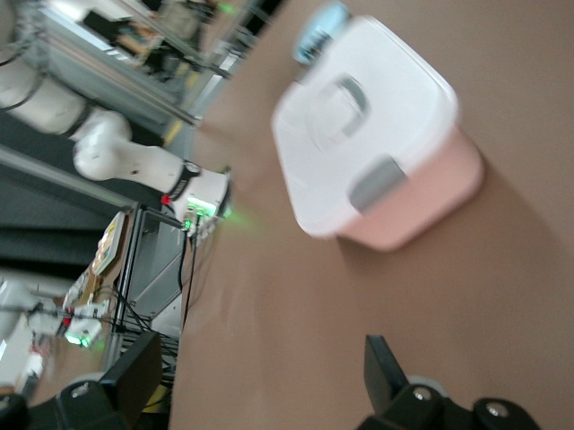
I need to know: is the box at (368, 152) over 30cm from the camera?
Answer: yes
I need to know: is point (513, 190) over 100cm from the camera?
Answer: no
I need to know: is point (218, 191) over 200cm from the camera?
Answer: no
I need to know: is point (350, 59) over 76cm from the camera?
Answer: no
I need to know: is point (26, 42) over 130cm from the camera?
Answer: no
I need to know: is point (543, 288) over 20cm from the camera?
Answer: yes
